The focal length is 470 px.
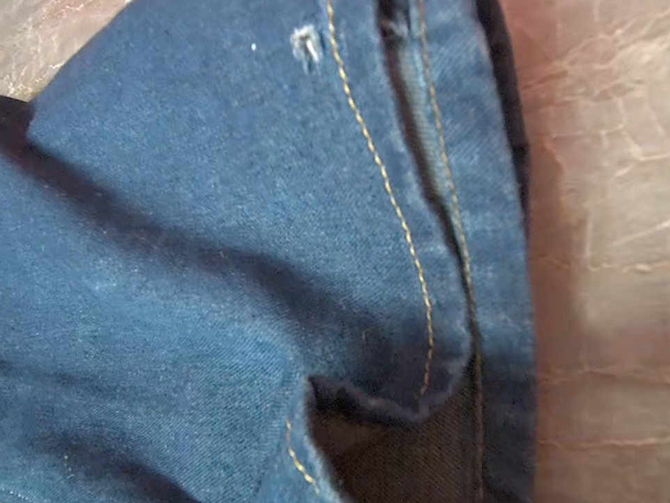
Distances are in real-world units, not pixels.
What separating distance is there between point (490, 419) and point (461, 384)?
0.011 meters

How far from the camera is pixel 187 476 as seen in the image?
0.149 m

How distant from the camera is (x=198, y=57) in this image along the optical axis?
129 millimetres

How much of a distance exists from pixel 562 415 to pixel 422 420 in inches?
1.45

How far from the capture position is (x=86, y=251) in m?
0.164

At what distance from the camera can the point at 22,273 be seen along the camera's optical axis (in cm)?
19.7

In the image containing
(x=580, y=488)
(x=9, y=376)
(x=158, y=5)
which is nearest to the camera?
(x=580, y=488)

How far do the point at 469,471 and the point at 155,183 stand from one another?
12.0cm

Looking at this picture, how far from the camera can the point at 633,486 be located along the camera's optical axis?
107mm

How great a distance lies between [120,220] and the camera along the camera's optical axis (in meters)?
0.158

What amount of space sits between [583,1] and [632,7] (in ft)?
0.047

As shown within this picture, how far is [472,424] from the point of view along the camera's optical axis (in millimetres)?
120

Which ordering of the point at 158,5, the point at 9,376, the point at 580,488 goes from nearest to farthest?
the point at 580,488 → the point at 158,5 → the point at 9,376

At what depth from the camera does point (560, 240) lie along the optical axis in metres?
0.129

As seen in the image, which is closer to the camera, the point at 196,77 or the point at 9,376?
the point at 196,77

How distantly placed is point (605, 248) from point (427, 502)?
0.259 ft

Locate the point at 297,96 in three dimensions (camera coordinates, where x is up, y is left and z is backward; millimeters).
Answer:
(35, 9, -118)

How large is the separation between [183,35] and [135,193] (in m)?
0.050

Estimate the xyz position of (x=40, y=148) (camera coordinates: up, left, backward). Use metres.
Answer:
(0.036, 0.113, -0.189)

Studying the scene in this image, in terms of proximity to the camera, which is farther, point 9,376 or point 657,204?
point 9,376

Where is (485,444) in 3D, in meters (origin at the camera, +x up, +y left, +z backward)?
(-0.047, -0.040, -0.118)

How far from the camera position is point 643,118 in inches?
4.94

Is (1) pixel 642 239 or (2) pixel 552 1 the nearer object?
(1) pixel 642 239
